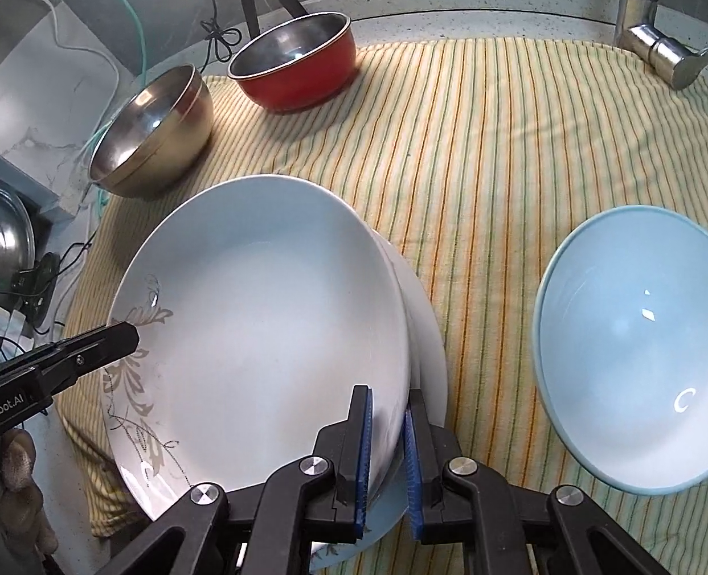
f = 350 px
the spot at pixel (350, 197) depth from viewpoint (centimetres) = 22.1
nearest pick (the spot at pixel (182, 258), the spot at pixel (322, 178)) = spot at pixel (182, 258)
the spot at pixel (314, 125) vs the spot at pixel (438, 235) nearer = spot at pixel (438, 235)
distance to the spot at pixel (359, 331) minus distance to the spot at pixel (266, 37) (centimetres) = -12.6
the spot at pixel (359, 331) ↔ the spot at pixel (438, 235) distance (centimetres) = 8.2
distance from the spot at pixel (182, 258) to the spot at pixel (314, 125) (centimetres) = 14.7
